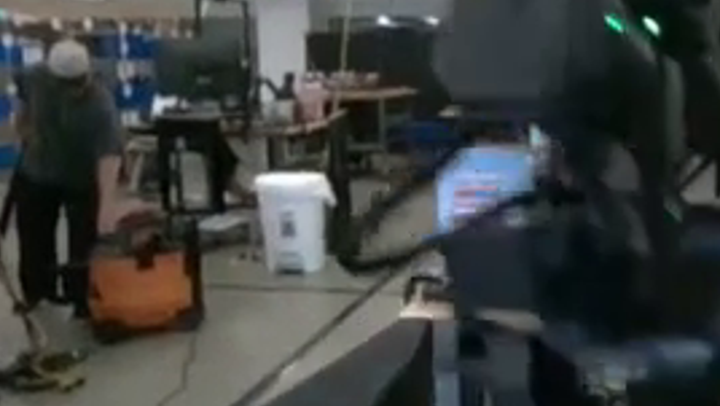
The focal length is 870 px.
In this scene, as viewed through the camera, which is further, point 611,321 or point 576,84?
point 611,321

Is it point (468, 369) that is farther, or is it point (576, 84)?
point (468, 369)

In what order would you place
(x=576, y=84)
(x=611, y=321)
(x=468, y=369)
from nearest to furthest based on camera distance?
(x=576, y=84)
(x=611, y=321)
(x=468, y=369)

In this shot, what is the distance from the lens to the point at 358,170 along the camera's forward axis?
613.8cm

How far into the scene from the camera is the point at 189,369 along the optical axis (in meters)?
4.117

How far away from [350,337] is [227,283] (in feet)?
4.637

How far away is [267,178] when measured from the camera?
566.7 centimetres

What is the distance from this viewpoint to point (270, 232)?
223.55 inches

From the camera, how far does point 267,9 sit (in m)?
5.905

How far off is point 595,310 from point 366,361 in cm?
22.4

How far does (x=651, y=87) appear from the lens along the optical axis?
1.025 ft

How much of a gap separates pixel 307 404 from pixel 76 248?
4897 mm

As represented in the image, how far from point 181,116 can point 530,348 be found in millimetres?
5575

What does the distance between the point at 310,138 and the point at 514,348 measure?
5693 mm

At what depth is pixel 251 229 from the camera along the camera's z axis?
6174 millimetres

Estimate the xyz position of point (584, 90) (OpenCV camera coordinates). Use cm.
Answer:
(7.5, -3.8, 28.3)

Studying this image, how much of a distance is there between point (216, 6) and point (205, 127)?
2.534ft

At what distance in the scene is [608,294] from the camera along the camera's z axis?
11.74 inches

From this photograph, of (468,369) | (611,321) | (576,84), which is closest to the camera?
(576,84)

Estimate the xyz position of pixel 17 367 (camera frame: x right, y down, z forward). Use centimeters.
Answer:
(-147.4, 72.7, 422.6)

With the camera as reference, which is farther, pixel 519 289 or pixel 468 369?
pixel 468 369

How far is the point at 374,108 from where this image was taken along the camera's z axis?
600.3 cm

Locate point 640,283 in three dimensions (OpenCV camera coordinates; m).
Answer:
(0.101, 0.029, 0.303)
